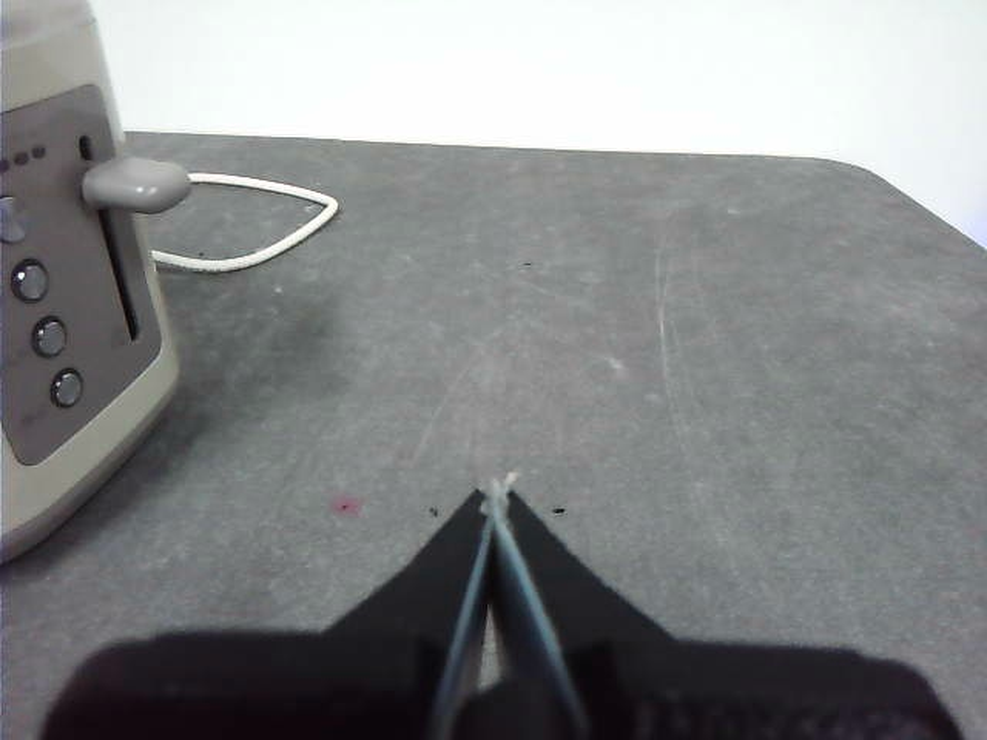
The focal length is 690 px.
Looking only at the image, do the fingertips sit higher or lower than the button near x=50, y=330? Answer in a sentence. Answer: In the image, the fingertips appear lower than the button near x=50, y=330.
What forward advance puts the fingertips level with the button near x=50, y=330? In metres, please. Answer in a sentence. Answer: Looking down the gripper's axis, the fingertips are behind the button near x=50, y=330 by 0.104 meters.
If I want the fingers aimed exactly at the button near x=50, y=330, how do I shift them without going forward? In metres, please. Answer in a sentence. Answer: Depth aside, aligning with the button near x=50, y=330 needs a move of 0.150 meters left and 0.000 meters up.
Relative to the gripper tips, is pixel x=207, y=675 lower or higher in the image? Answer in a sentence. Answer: In the image, pixel x=207, y=675 appears lower than the gripper tips.
